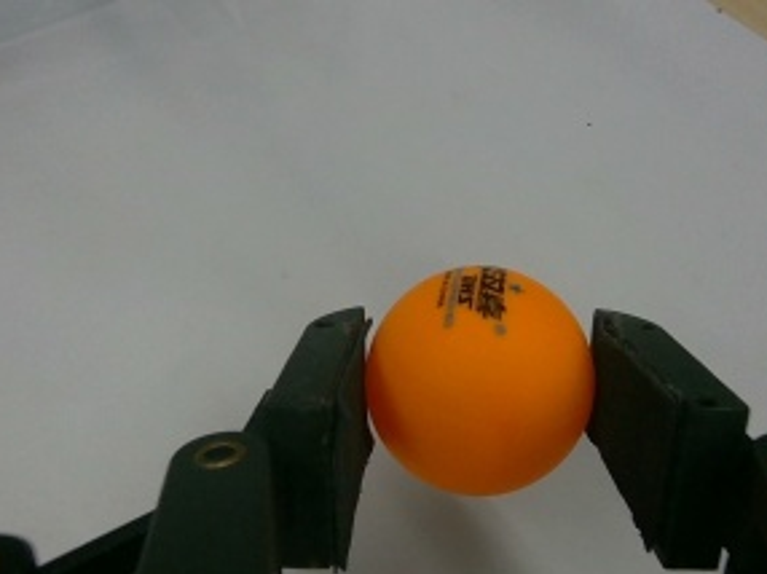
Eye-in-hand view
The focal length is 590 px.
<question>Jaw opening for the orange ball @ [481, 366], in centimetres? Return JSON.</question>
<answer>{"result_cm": 3.2}</answer>
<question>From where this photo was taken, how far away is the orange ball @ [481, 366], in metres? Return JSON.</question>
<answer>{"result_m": 0.073}</answer>
